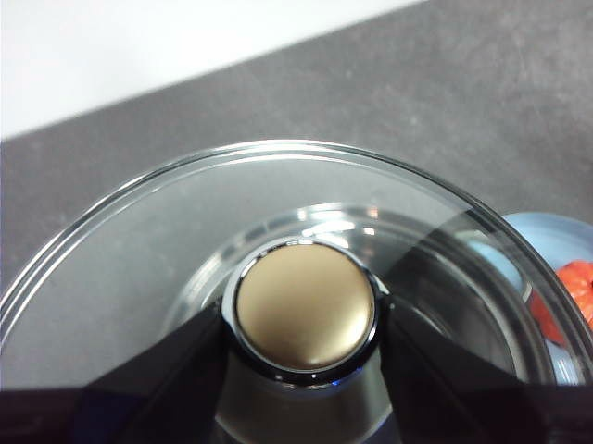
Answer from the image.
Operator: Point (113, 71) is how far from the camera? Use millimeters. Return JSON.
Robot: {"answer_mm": 624}
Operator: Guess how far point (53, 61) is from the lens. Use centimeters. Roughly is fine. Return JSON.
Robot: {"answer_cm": 57}
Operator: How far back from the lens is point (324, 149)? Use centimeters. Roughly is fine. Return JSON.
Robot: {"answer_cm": 20}
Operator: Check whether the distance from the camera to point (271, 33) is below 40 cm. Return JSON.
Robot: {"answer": false}
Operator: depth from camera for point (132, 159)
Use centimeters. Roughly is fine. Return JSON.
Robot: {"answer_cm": 58}
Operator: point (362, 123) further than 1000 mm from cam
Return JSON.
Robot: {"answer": false}
